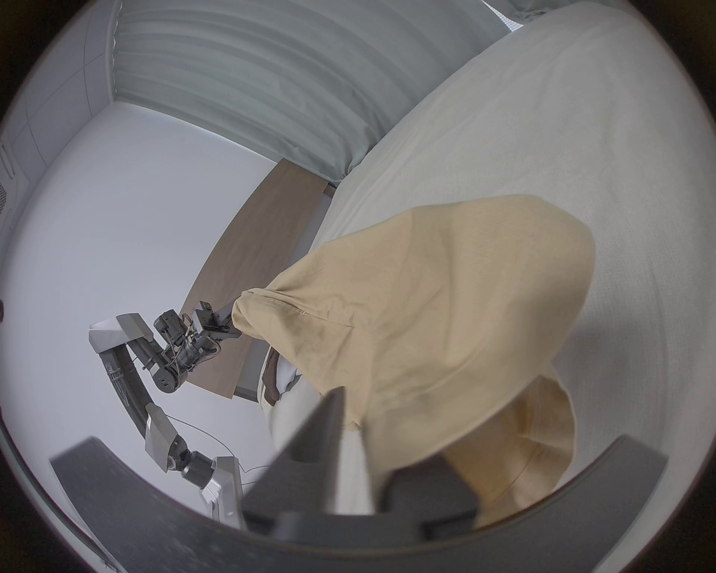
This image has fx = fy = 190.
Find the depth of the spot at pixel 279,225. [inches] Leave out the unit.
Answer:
42.8
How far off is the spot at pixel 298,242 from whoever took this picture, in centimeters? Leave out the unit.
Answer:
114.4
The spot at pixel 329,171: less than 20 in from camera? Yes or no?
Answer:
No
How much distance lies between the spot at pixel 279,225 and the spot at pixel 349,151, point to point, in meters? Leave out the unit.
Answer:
0.659
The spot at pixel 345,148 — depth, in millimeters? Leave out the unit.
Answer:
1087
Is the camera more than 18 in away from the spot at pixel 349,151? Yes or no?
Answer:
Yes
